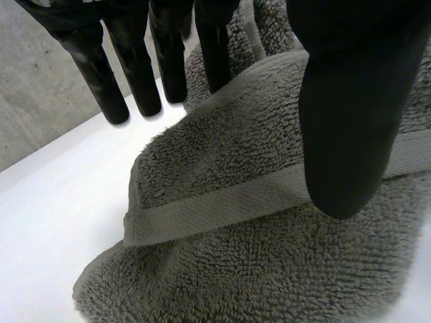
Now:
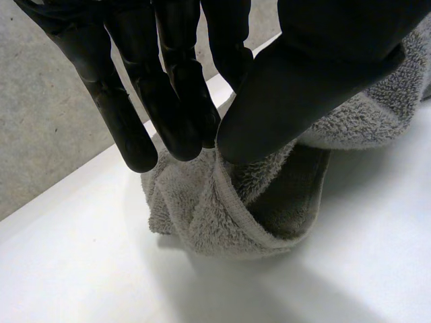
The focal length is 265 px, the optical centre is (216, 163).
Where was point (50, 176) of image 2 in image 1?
out of view
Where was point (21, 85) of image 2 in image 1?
out of view
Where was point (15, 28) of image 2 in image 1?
out of view
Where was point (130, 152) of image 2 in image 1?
moved
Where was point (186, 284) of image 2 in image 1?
out of view
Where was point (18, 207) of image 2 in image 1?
out of view
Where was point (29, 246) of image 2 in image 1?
out of view
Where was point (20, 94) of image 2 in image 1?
out of view
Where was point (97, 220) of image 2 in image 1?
out of view
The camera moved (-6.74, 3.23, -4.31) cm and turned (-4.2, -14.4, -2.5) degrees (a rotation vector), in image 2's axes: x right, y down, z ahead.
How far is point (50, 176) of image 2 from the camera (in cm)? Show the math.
In image 1: out of view, so can't triangulate
Estimated depth ≈ 61.4 cm
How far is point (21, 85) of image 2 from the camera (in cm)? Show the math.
In image 1: out of view, so can't triangulate
Estimated depth ≈ 55.2 cm
